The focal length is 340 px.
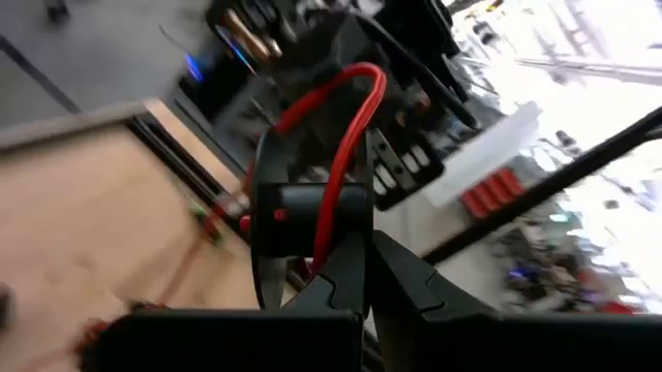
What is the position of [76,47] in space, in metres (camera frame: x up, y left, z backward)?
(0.879, 1.592, -2.049)

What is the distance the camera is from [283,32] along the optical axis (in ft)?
0.717

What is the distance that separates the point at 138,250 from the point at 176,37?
10.361 feet

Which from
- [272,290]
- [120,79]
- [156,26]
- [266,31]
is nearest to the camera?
[272,290]

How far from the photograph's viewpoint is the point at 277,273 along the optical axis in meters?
0.122

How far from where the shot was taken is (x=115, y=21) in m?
2.546

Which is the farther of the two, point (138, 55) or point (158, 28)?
point (158, 28)

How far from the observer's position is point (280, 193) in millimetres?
117

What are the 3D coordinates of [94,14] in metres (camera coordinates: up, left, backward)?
(1.262, 1.728, -2.399)

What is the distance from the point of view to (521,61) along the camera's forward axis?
4.817 meters

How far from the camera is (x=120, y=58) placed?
2.319 m

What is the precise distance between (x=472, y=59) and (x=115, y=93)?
480.9 centimetres

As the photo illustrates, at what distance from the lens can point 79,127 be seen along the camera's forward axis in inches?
27.15

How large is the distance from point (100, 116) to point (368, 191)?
2.795 feet

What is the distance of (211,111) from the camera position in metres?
2.610

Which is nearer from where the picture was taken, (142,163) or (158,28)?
(142,163)

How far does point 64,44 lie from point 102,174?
193.9cm

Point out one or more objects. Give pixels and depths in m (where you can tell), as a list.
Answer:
- spool (310, 212): 0.113 m
- red cord (347, 144)
